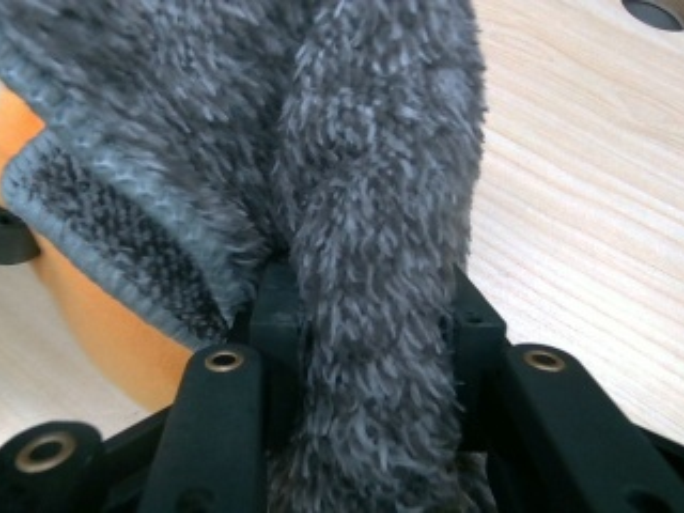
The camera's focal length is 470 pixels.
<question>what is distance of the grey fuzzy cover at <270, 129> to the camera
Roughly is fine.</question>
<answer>Approximately 4in.</answer>
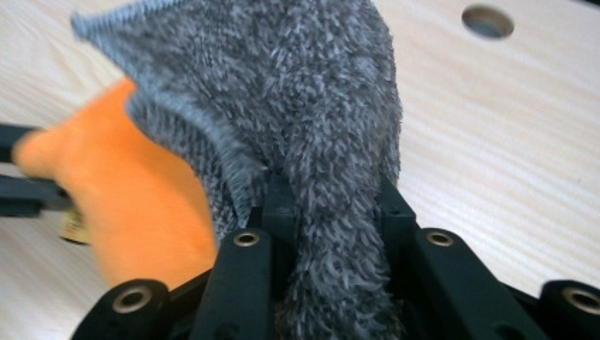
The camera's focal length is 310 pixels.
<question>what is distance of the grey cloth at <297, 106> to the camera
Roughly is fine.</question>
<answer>Approximately 4in.</answer>
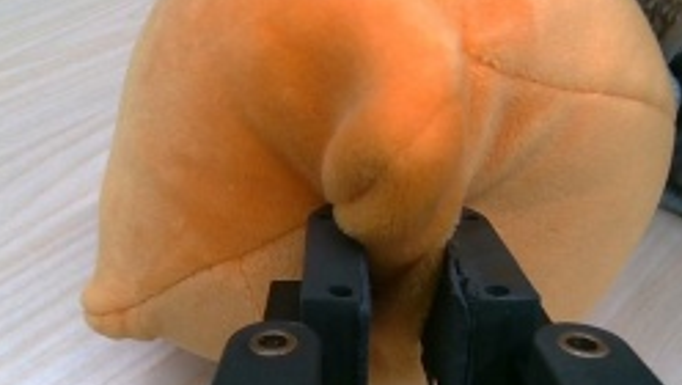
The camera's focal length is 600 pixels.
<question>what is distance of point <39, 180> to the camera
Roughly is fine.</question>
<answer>Approximately 8in.</answer>
